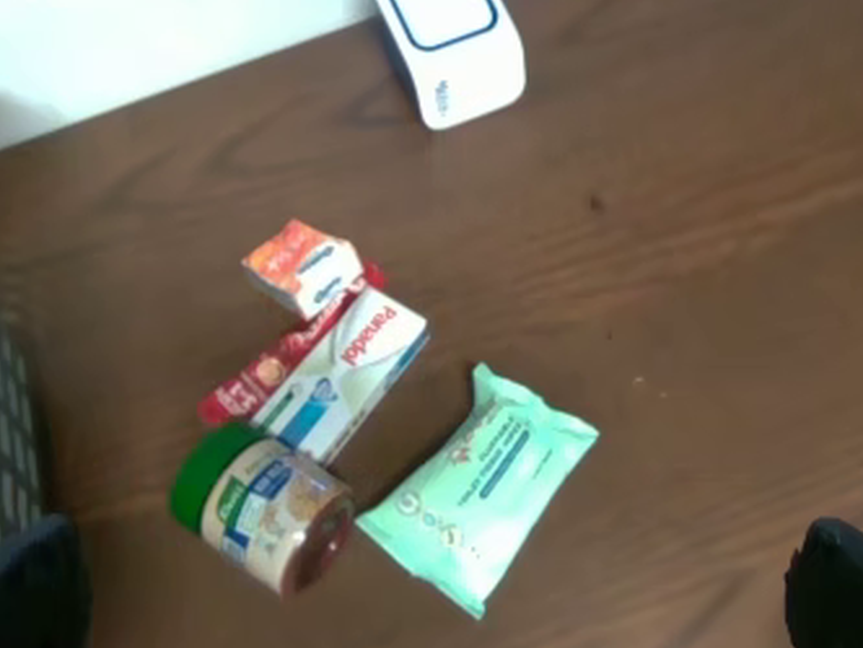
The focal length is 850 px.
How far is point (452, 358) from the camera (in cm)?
55.8
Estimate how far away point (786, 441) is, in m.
0.51
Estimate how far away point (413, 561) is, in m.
0.47
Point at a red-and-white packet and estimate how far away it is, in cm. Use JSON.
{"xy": [237, 397], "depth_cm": 54.2}
